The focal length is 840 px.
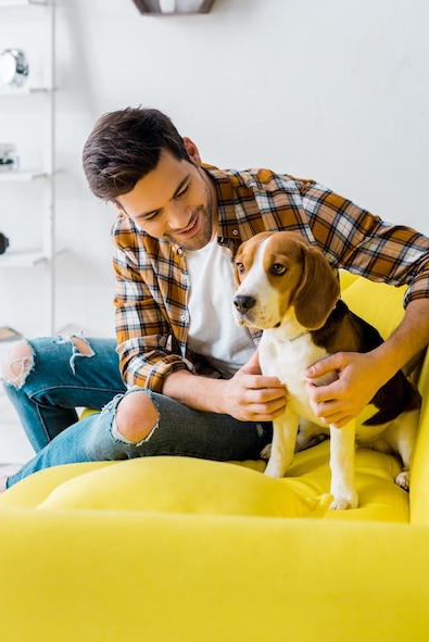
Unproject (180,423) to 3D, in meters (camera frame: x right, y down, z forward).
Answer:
(-0.07, 0.21, 1.76)

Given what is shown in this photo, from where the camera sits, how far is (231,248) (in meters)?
1.88

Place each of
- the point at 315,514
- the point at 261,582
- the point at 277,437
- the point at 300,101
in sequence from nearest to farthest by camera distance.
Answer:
the point at 261,582 < the point at 315,514 < the point at 277,437 < the point at 300,101

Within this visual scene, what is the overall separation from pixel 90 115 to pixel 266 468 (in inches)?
77.8

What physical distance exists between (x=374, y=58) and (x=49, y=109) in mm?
1232

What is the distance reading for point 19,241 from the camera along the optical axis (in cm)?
346

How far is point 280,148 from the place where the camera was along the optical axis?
10.3 feet

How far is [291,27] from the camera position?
9.99 ft

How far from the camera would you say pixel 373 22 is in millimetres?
2986

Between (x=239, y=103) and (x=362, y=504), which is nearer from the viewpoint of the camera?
(x=362, y=504)

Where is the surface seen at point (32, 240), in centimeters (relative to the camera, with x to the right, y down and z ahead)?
(-75, -33, 344)

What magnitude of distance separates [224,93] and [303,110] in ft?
1.00

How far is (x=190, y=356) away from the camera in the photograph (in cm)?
201

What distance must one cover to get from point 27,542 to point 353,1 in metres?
2.50

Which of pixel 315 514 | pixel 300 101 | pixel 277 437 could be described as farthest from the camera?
pixel 300 101

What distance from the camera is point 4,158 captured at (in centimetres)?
325

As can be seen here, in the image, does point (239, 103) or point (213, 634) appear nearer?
point (213, 634)

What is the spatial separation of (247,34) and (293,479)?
6.42ft

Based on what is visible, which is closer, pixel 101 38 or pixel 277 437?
pixel 277 437

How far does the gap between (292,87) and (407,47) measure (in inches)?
16.9

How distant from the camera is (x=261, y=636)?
3.32 ft

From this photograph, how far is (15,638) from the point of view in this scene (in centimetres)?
106

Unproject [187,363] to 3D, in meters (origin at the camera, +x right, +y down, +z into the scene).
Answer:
(-0.06, 0.10, 1.96)
